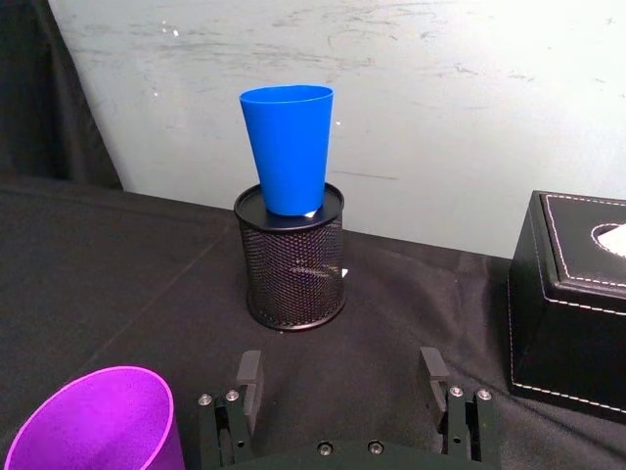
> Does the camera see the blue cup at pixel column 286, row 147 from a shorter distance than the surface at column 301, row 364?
Yes.
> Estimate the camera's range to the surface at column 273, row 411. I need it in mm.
~252mm.
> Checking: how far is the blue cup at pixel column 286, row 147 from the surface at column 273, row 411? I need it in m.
~0.173m.
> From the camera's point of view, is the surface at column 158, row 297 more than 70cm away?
No.
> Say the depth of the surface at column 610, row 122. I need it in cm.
~50.7cm.
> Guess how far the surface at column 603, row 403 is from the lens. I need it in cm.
~23.6cm.
